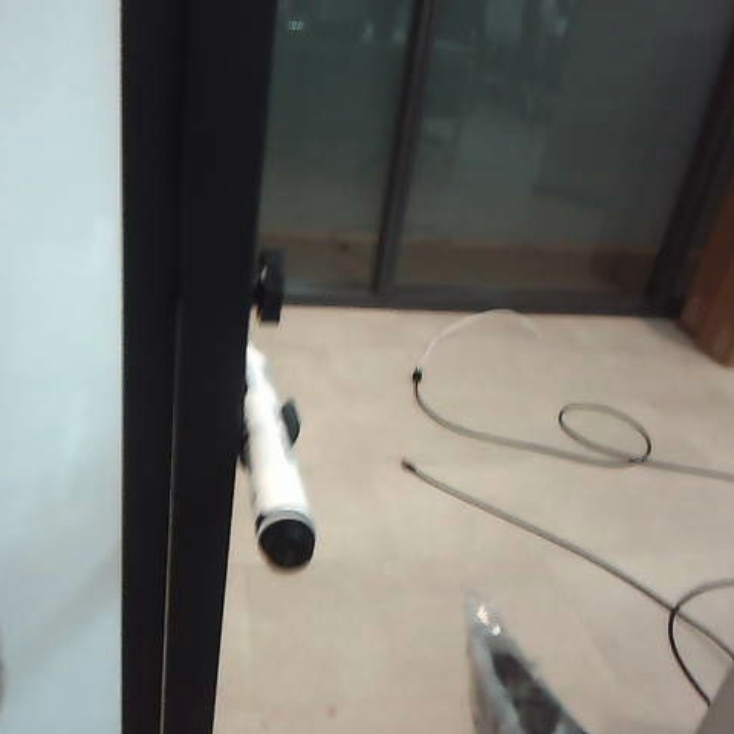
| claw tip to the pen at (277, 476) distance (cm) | 9.9 |
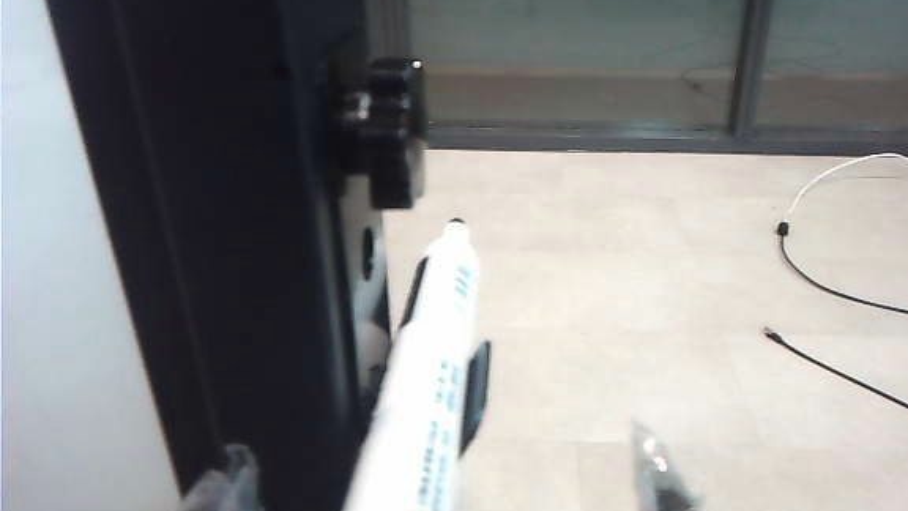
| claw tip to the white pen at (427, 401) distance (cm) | 1.9 |
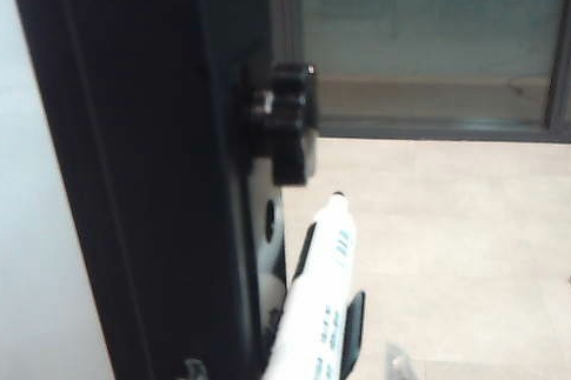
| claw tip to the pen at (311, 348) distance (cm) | 0.9 |
